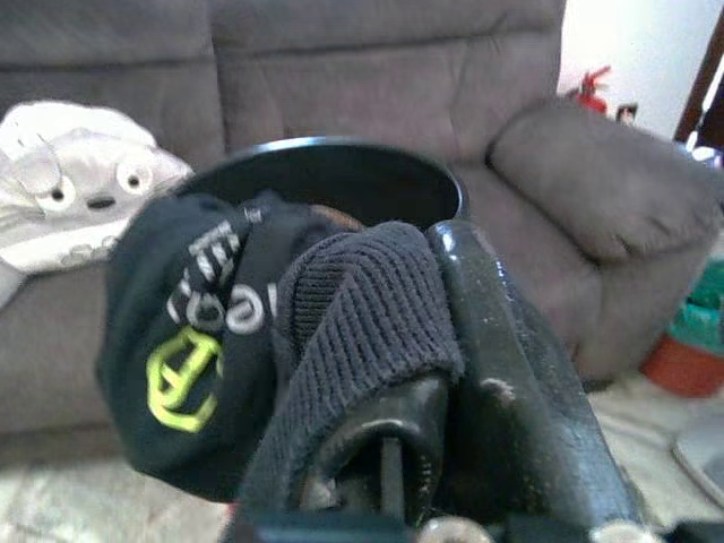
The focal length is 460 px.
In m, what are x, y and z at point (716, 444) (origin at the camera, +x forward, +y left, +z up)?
(0.950, -0.739, -0.373)

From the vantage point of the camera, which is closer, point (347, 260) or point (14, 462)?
point (347, 260)

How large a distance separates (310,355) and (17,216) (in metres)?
0.898

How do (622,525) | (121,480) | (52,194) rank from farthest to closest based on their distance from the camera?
(121,480), (52,194), (622,525)

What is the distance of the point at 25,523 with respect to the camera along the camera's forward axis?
92.0cm

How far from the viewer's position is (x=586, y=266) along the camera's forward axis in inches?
34.26

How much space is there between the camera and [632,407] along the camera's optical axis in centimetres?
107.6

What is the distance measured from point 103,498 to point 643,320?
46.66 inches

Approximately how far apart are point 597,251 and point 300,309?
89.7 centimetres

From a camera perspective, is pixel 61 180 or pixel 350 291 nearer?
pixel 350 291

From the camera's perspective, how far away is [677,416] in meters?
1.049

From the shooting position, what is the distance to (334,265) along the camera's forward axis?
0.237ft

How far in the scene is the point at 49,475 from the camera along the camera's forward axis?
1.002 meters

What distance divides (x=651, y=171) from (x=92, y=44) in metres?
1.204

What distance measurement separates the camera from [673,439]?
1.003 metres

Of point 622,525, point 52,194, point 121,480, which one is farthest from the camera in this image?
point 121,480

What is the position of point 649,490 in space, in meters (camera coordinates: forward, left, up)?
(0.915, -0.579, -0.453)

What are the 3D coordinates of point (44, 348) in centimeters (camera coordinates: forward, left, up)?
(75.0, 52.5, -13.8)

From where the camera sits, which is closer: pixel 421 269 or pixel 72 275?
pixel 421 269

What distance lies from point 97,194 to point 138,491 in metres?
0.628

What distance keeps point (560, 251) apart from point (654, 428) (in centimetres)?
50.7

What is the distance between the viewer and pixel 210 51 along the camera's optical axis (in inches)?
42.79

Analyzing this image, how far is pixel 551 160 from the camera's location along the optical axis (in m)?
0.983
